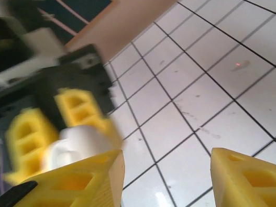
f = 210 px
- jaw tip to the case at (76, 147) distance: 5cm
